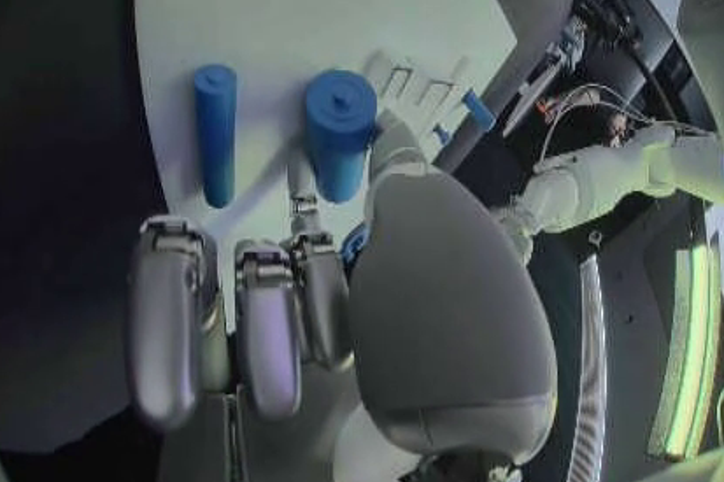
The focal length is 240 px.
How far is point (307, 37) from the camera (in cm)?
8.5
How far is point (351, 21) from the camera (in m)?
0.092
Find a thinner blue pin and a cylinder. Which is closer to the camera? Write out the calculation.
Thinner blue pin: at (212, 128), depth ≈ 6.7 cm
Cylinder: at (340, 128), depth ≈ 10.0 cm
Depths: 6.7 < 10.0
Answer: thinner blue pin
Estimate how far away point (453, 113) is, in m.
0.266
